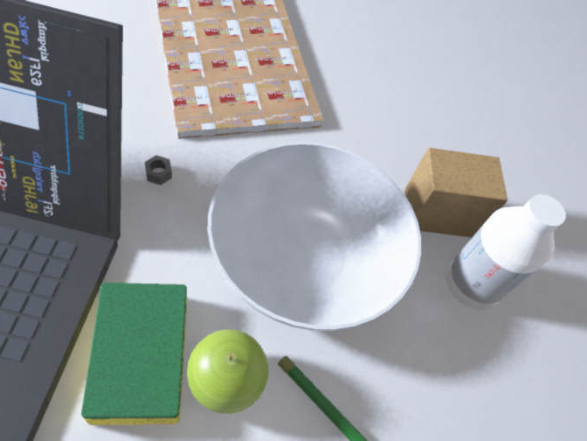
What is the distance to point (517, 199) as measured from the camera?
24.12 inches

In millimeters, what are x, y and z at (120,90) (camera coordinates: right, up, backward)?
(-133, 100, -409)

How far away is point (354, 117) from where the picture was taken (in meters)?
0.642

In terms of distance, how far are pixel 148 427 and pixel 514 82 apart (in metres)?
0.615

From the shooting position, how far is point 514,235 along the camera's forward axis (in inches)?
17.52

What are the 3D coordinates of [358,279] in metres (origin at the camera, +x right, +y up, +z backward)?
(0.063, -0.057, -0.517)

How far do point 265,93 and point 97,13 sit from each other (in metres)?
0.248

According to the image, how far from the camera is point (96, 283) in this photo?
0.471 meters

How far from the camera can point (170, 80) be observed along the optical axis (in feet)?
2.007

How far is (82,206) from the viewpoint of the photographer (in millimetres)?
476

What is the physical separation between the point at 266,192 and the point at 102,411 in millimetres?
251

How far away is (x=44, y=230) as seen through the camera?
48.9 cm

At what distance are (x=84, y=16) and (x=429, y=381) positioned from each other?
411mm

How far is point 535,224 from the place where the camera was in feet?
1.407

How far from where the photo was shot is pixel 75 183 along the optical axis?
1.512 ft

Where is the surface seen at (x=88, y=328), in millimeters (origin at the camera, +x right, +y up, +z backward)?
(-178, -94, -460)

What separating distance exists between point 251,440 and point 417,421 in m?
0.145
